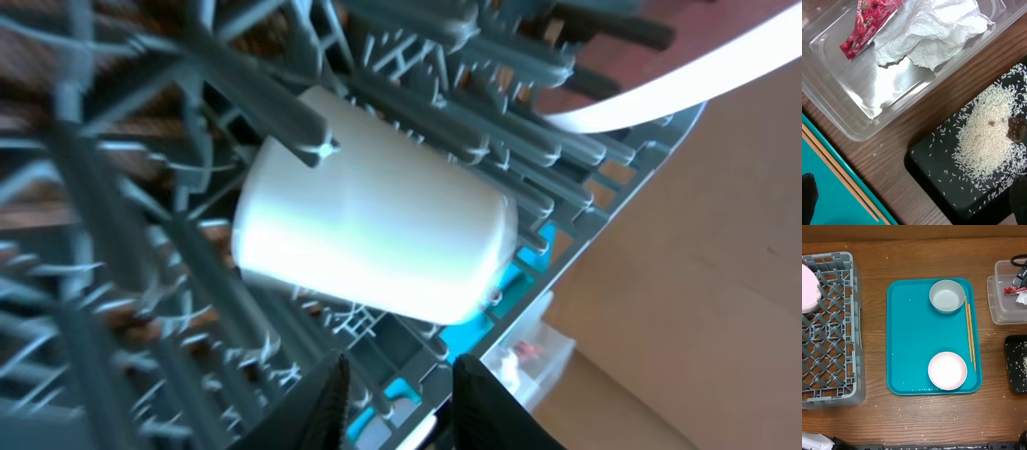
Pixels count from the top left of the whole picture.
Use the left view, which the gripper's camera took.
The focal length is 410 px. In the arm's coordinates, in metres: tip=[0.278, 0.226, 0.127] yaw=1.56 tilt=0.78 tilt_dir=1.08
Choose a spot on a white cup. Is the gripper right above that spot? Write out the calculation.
White cup: pixel (375, 238)
Where the gripper would land: (267, 224)
Offset right in the image ≈ 0.026 m
Offset up in the image ≈ -0.008 m
Image right, in the arm's axes = (cos(yaw), sin(yaw)) = (cos(1.56), sin(1.56)) = (0.011, 1.000)
Image up, in the arm's axes = (-sin(yaw), cos(yaw)) = (-1.000, 0.011)
Move = offset right × image right + offset up × image up = 0.026 × (0.011, 1.000) + (-0.008) × (-1.000, 0.011) = (0.008, 0.026) m
New position = tip + move = (0.278, 0.226) + (0.008, 0.026) = (0.286, 0.252) m
Length of the move = √(0.008² + 0.026²) = 0.027 m
Lined up (within 0.02 m)? 0.027 ≥ 0.02, so no
